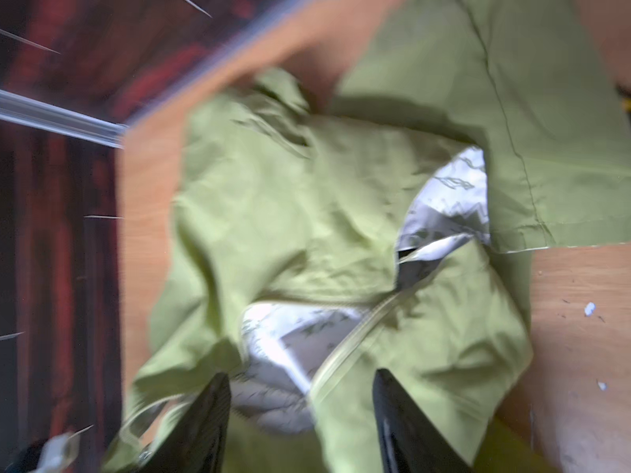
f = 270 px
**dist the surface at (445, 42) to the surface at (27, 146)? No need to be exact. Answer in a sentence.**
A straight line from the surface at (445, 42) to the surface at (27, 146) would be 77 centimeters long.

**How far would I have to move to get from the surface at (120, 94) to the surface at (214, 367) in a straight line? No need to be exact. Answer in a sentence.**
The actual distance between the surface at (120, 94) and the surface at (214, 367) is close to 52 centimeters.

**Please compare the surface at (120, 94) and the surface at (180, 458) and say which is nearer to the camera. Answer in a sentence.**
Checking the surface at (120, 94) against the surface at (180, 458), the one with less depth is the surface at (180, 458).

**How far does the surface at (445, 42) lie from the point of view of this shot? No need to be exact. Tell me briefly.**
The surface at (445, 42) is at a depth of 22 centimeters.

